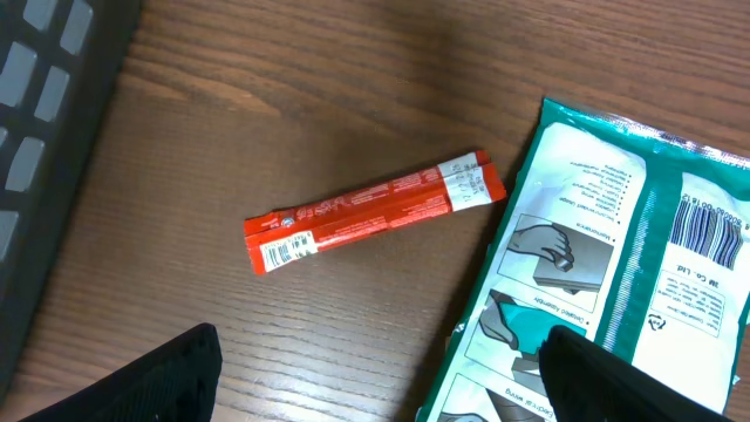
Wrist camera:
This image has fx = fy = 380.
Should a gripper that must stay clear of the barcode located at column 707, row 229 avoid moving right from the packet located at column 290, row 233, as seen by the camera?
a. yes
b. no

a. yes

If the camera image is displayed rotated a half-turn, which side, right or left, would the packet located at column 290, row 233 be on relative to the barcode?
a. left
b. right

b. right

